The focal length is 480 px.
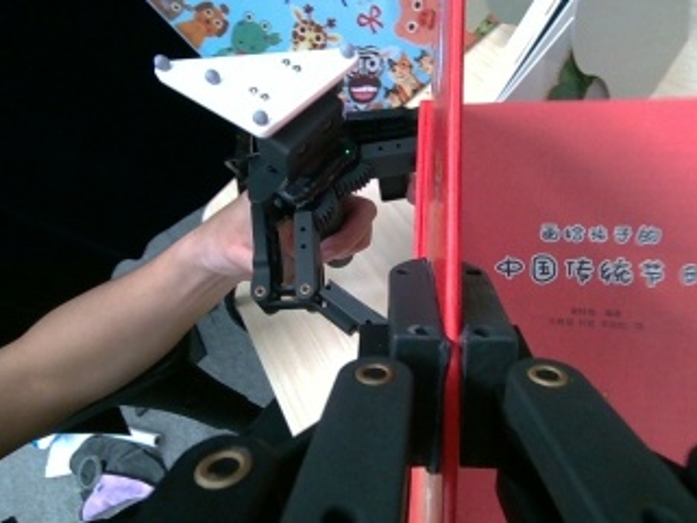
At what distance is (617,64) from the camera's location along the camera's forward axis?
0.293 meters

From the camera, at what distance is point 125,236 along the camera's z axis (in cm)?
128.4

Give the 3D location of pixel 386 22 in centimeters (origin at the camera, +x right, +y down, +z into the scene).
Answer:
(3.6, -22.1, 43.4)

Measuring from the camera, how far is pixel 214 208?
1.871 feet

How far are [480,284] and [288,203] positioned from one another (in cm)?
17.0

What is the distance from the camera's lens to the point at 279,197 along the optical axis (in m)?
0.256

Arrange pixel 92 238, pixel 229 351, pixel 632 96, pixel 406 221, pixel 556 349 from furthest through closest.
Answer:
pixel 229 351
pixel 92 238
pixel 406 221
pixel 632 96
pixel 556 349

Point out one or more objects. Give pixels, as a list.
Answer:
- red book (632, 271)

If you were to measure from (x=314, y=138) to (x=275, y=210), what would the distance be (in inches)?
1.91

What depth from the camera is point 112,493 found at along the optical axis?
1.284 meters

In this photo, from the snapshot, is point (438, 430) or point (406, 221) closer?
point (438, 430)

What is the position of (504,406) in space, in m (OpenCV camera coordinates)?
(0.025, 0.023, 0.073)

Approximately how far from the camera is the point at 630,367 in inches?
7.85

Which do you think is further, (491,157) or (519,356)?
(491,157)

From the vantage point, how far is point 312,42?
0.435 meters

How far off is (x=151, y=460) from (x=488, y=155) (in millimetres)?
1400

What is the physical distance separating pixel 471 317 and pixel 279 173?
0.180 meters

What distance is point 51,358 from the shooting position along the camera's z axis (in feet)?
1.280
